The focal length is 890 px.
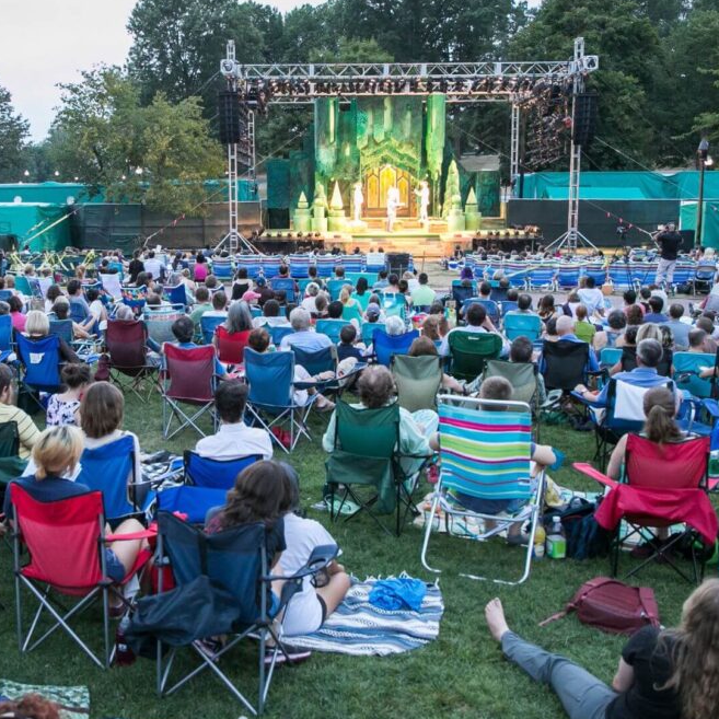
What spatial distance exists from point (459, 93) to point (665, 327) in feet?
64.4

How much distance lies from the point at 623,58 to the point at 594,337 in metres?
33.8

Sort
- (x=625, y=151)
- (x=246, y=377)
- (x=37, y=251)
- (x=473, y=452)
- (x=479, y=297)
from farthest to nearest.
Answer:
1. (x=625, y=151)
2. (x=37, y=251)
3. (x=479, y=297)
4. (x=246, y=377)
5. (x=473, y=452)

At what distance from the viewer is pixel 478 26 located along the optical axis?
4904 cm

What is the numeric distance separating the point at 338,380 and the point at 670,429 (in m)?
3.45

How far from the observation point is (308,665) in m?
3.94

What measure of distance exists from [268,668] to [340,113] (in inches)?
1151

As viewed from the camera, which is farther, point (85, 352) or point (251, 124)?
point (251, 124)

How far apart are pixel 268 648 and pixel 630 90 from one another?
36.3 meters

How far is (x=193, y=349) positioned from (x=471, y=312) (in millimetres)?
2507

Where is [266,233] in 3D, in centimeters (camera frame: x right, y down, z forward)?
(-299, -405, 2874)

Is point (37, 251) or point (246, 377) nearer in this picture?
point (246, 377)

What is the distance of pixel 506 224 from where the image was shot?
2949cm

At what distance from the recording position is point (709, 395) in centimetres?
757

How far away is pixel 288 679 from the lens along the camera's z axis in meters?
3.83

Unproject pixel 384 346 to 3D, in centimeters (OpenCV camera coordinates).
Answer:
(23, -12, 816)

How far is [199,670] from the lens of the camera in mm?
3637

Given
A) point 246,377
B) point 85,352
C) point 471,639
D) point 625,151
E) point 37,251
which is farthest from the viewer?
point 625,151

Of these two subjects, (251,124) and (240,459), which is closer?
(240,459)

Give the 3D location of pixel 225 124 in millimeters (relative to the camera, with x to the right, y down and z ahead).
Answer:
(-3461, -6103, 23186)

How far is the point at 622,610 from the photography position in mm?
4256

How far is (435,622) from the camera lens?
4.32 meters

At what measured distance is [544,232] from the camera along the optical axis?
92.4 feet
